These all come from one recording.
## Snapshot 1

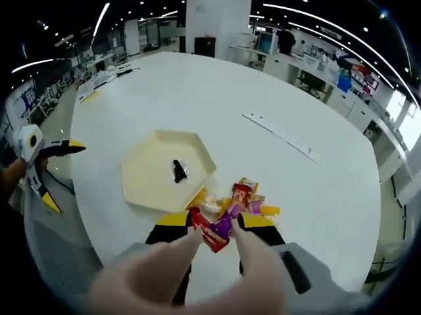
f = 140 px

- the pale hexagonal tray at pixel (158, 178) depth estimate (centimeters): 28.1
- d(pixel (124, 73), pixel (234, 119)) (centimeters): 99.1
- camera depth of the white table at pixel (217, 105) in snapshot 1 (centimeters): 47.8
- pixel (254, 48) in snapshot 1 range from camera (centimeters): 182.5
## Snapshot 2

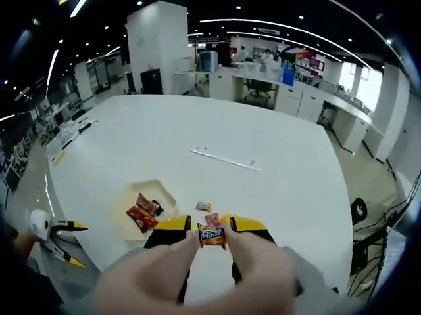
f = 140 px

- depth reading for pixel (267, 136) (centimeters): 66.3
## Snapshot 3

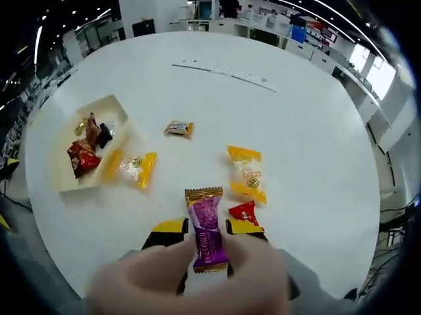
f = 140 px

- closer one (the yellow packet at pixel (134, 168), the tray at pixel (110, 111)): yellow packet
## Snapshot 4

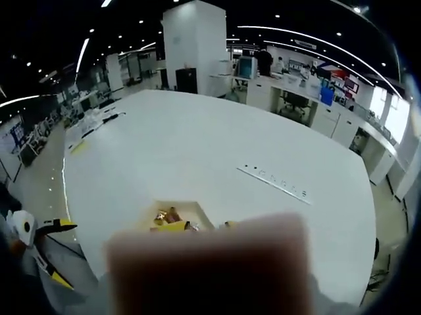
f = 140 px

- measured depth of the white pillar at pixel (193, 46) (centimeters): 197.2
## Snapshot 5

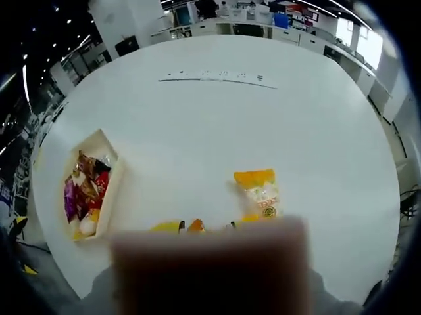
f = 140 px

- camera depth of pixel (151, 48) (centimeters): 61.2
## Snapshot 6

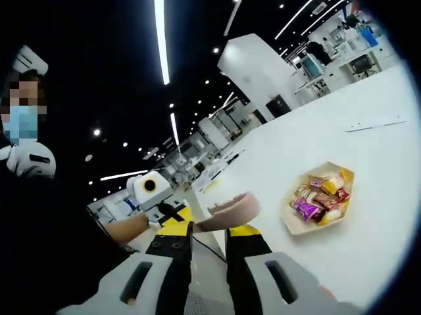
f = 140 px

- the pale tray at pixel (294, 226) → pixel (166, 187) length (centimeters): 28.7
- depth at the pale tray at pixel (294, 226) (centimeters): 23.8
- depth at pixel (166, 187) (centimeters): 26.3
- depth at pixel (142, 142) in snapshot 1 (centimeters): 31.1
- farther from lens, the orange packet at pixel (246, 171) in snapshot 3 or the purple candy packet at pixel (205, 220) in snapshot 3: orange packet
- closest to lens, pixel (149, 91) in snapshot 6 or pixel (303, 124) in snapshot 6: pixel (303, 124) in snapshot 6
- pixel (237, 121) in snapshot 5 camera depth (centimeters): 20.1
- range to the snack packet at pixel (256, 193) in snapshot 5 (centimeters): 13.5
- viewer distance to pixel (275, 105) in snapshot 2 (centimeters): 206.5
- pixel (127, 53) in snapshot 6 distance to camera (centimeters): 134.8
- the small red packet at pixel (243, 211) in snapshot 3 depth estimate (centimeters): 14.4
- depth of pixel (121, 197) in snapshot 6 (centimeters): 474.8
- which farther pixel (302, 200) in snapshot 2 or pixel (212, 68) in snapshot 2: pixel (212, 68) in snapshot 2
